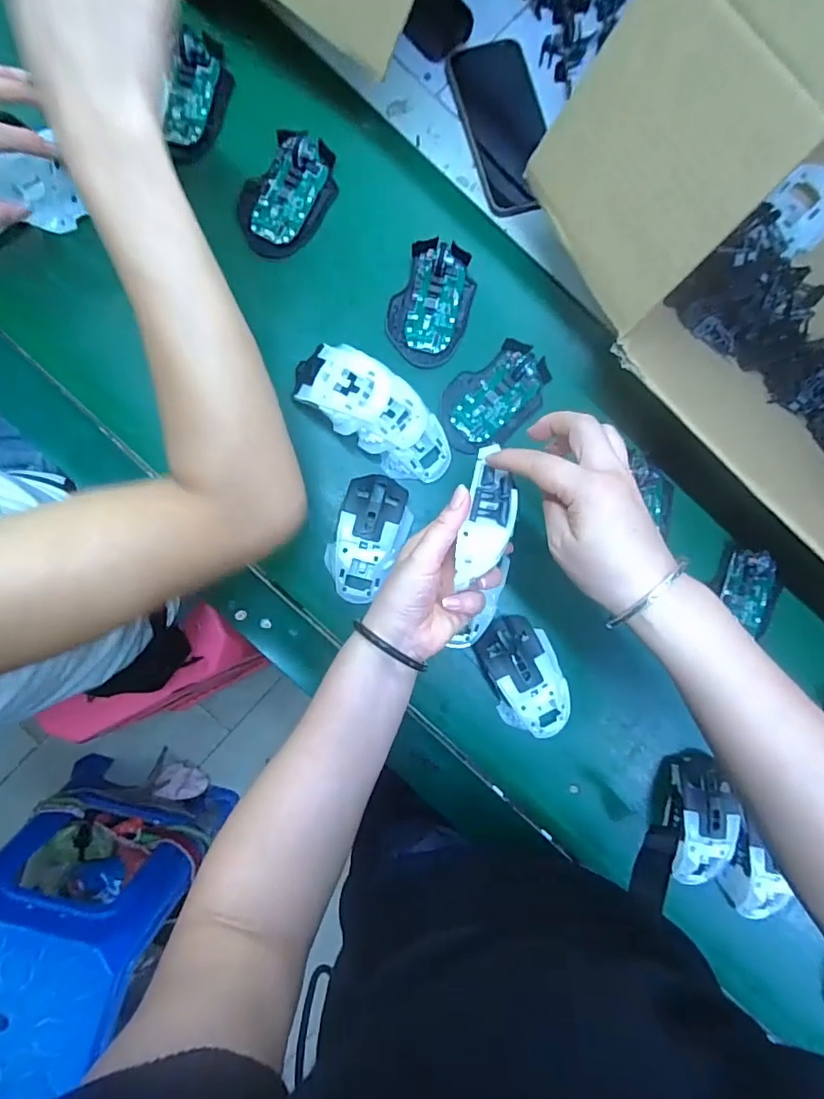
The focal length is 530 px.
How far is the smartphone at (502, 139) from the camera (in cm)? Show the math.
Edges: (478, 46), (532, 211)
Actual span parallel to the image plane ≈ 17.1 cm
Apparent span = √((532 - 478)² + (211 - 46)²) = 174 px
Distance from the camera = focal length × actual span / apparent span = 530 × 17.1 / 174 = 52.1 cm
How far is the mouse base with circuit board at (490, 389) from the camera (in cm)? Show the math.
Edges: (451, 444), (543, 358)
Actual span parallel to the image plane ≈ 12.0 cm
Apparent span = √((543 - 451)² + (444 - 358)²) = 126 px
Distance from the camera = focal length × actual span / apparent span = 530 × 12.0 / 126 = 50.5 cm
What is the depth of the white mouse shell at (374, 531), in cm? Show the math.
Edges: (390, 479), (345, 602)
Actual span parallel to the image plane ≈ 11.9 cm
Apparent span = √((390 - 345)² + (602 - 479)²) = 131 px
Distance from the camera = focal length × actual span / apparent span = 530 × 11.9 / 131 = 48.1 cm
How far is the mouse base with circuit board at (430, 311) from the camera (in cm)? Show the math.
Edges: (455, 244), (409, 363)
Actual span parallel to the image plane ≈ 12.1 cm
Apparent span = √((455 - 409)² + (363 - 244)²) = 128 px
Distance from the camera = focal length × actual span / apparent span = 530 × 12.1 / 128 = 50.1 cm
